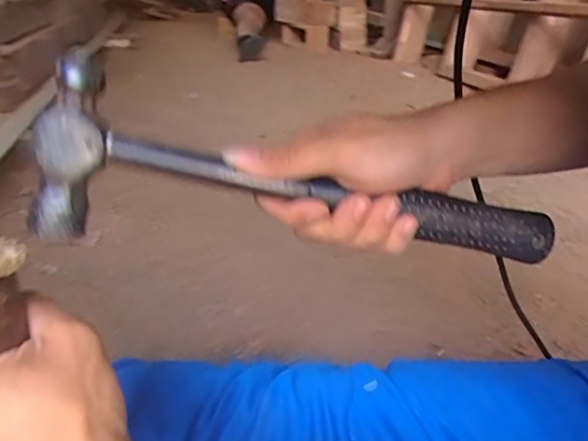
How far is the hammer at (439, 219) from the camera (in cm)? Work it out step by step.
Opposite edges: (56, 73), (550, 252)
Actual span across the line of sight: about 30.5 cm
Span in the image = sqrt((550 - 56)^2 + (252 - 73)^2) = 525 px
Focal length: about 530 px
Distance from the camera = focal length * actual span / span in the image = 530 * 30.5 / 525 = 30.8 cm
